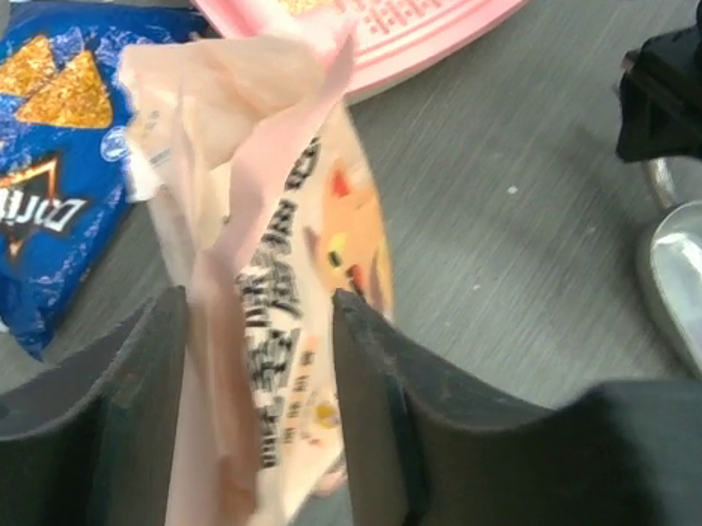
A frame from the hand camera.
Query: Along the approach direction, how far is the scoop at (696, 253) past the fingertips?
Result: 17 centimetres
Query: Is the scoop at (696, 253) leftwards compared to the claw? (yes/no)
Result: no
